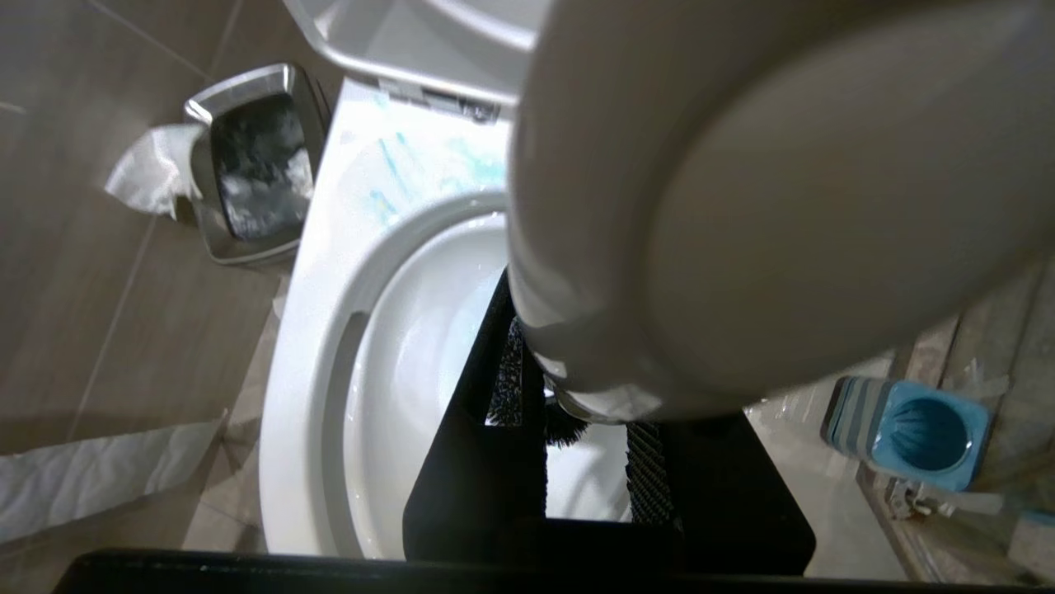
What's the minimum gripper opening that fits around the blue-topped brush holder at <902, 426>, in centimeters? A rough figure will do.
I'd say 10cm.

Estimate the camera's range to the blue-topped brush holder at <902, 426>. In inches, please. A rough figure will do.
24in, roughly.

